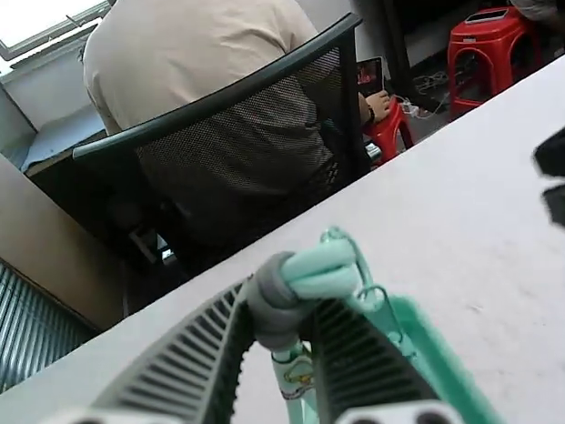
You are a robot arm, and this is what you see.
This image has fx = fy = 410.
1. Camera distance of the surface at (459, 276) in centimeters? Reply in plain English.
Looks like 39.9 cm.
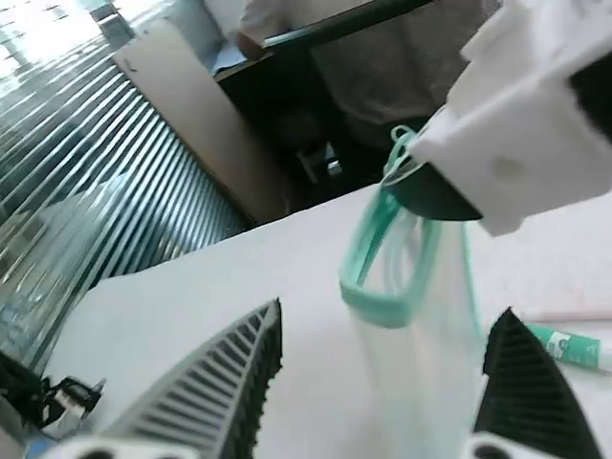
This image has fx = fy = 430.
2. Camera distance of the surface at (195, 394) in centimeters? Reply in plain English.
Looks like 9.4 cm.
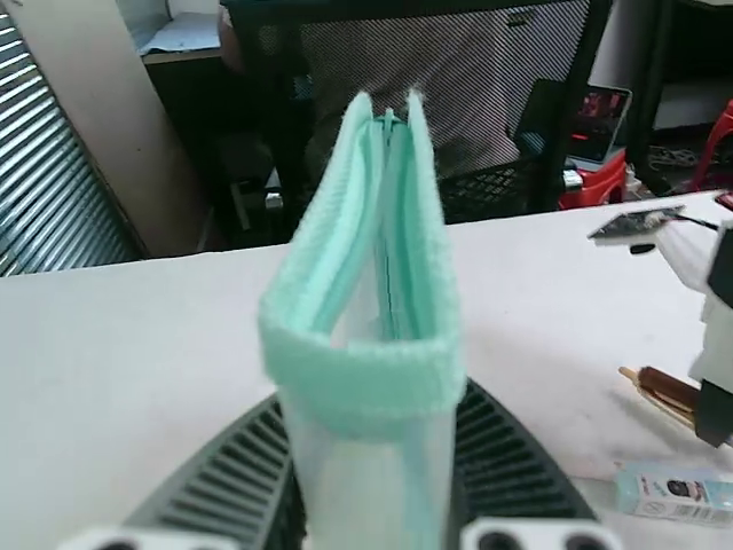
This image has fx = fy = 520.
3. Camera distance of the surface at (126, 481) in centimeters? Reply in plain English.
Looks like 30.6 cm.
